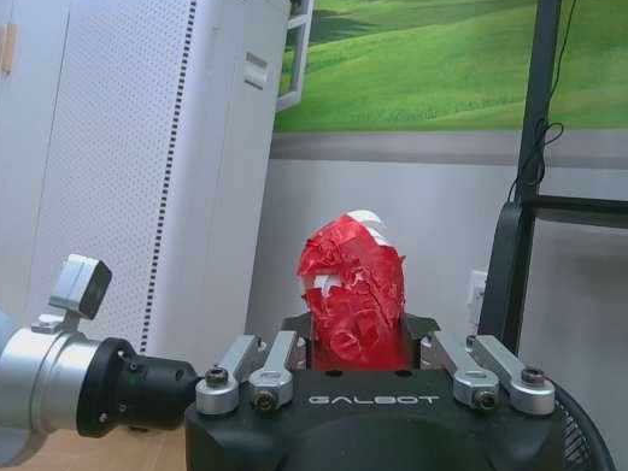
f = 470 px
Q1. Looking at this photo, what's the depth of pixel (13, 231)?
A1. 143.2 cm

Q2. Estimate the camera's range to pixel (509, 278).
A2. 79.9 cm

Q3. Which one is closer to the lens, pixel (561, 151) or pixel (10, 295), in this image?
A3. pixel (561, 151)

